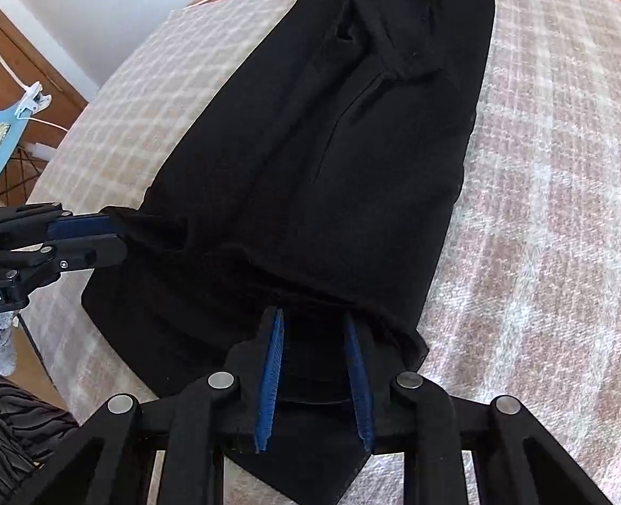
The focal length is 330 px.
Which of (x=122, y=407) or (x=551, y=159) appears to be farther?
(x=551, y=159)

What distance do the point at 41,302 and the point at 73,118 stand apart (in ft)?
4.67

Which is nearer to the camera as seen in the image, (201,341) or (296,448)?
(296,448)

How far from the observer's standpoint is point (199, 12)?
422mm

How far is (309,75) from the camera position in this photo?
21.2cm

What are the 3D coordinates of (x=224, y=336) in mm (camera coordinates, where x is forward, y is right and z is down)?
(151, -41, 40)

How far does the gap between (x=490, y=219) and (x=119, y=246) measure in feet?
0.66

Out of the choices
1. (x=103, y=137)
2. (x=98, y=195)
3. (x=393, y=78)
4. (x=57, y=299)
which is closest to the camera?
(x=393, y=78)

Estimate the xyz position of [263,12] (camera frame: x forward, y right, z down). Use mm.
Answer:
(323, -57, -291)

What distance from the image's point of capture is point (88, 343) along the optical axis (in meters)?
0.21

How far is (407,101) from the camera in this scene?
17.8cm

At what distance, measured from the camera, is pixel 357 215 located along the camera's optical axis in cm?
15.7

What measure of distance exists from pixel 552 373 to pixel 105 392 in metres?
0.27

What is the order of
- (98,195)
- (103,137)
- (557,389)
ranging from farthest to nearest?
(103,137) → (98,195) → (557,389)

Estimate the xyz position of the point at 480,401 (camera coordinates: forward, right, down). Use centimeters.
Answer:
(11.9, 7.3, 6.5)

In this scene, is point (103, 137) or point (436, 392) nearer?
point (436, 392)

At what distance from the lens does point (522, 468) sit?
0.05m

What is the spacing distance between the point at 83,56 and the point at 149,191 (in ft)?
4.73

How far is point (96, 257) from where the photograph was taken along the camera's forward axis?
0.16 meters

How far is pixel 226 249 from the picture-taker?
16.5 cm

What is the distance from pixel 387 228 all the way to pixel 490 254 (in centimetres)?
5.2

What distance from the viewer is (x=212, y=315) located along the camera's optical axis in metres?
0.16
